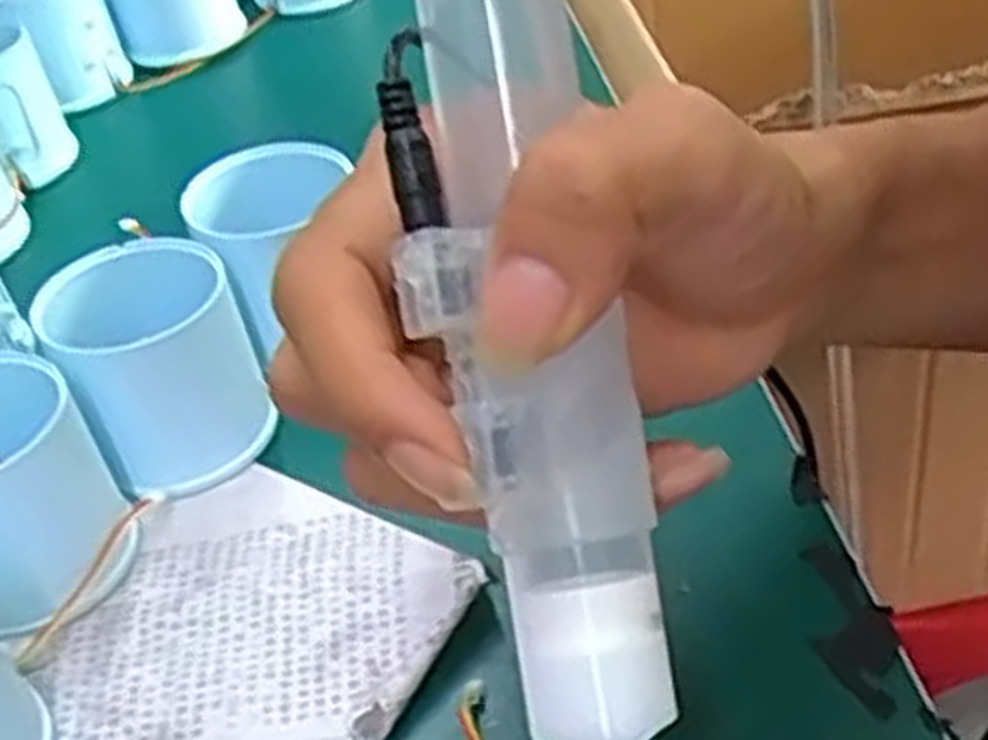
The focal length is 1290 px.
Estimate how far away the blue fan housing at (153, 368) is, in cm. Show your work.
Endpoints: (108, 245), (205, 489)
Physical size ≈ 7.3 cm
Size in pixels = √((205 − 108)² + (489 − 245)²) = 263 px
Distance from the camera = focal length × physical size / size in pixels = 1290 × 7.3 / 263 = 35.8 cm
